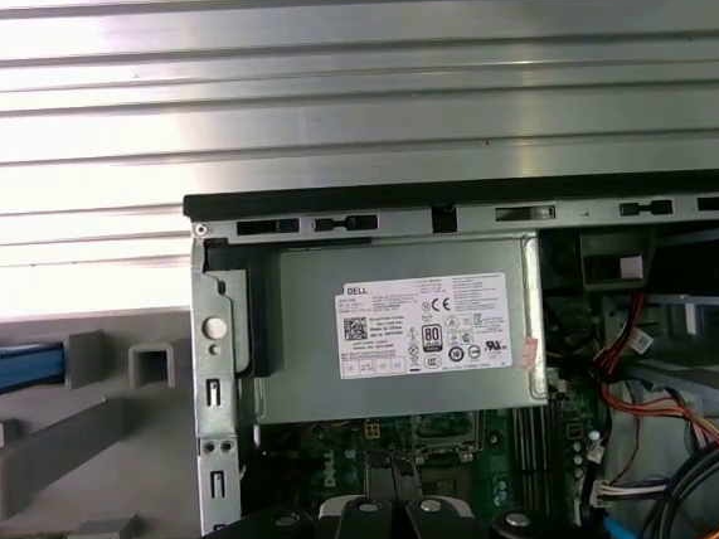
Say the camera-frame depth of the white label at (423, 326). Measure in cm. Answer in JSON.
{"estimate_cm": 22.3}

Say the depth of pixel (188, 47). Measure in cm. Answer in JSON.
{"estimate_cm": 38.4}

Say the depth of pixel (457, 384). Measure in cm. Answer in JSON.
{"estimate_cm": 22.2}

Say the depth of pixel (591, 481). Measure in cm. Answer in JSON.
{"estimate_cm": 33.7}

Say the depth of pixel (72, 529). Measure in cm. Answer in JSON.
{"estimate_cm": 36.1}

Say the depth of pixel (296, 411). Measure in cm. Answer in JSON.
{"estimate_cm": 22.0}

